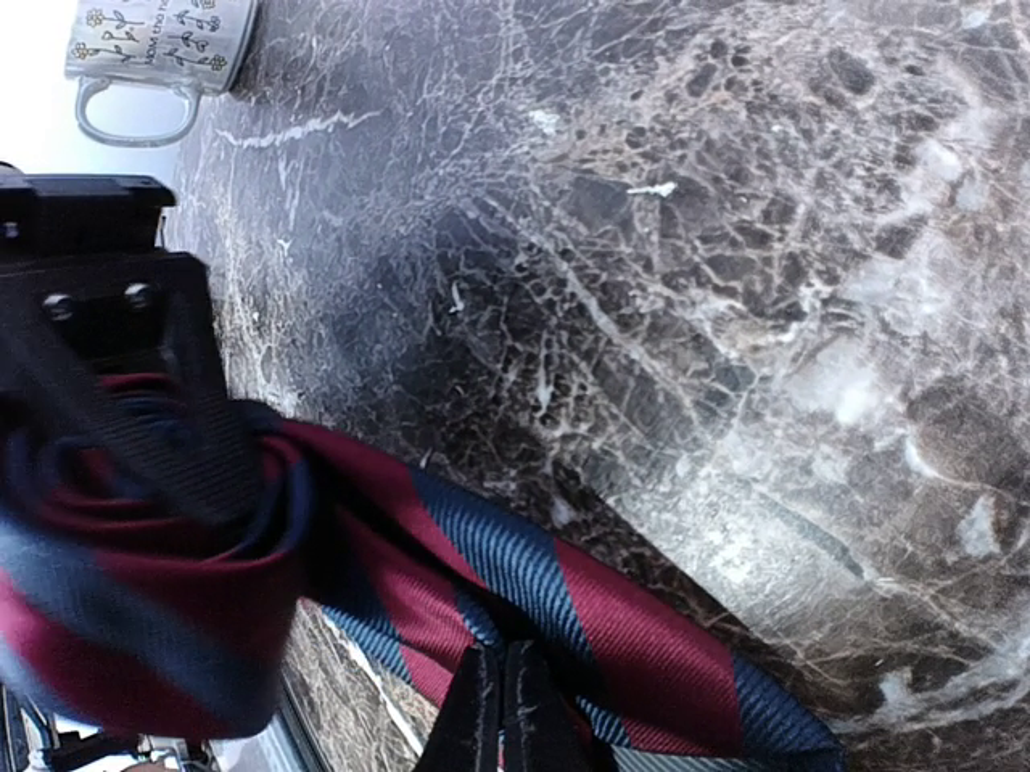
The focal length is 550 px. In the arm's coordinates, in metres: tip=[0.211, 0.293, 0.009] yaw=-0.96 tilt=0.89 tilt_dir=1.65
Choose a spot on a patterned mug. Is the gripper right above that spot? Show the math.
Patterned mug: at (160, 57)
Where the gripper would land: (533, 651)
Offset right in the picture ≈ -0.265 m
Offset up in the picture ≈ 0.250 m
Picture right, in the arm's axes = (cos(yaw), sin(yaw)) = (cos(-0.96), sin(-0.96)) = (0.574, -0.819)
Picture up, in the arm's axes = (-sin(yaw), cos(yaw)) = (0.819, 0.574)
Move = offset right * picture right + offset up * picture up = -0.265 * (0.574, -0.819) + 0.250 * (0.819, 0.574) = (0.053, 0.361) m
Goal = tip + move = (0.211, 0.293) + (0.053, 0.361) = (0.264, 0.654) m
Length of the move = sqrt(0.053^2 + 0.361^2) = 0.365 m
Lined up (within 0.02 m)? 0.365 >= 0.02, so no
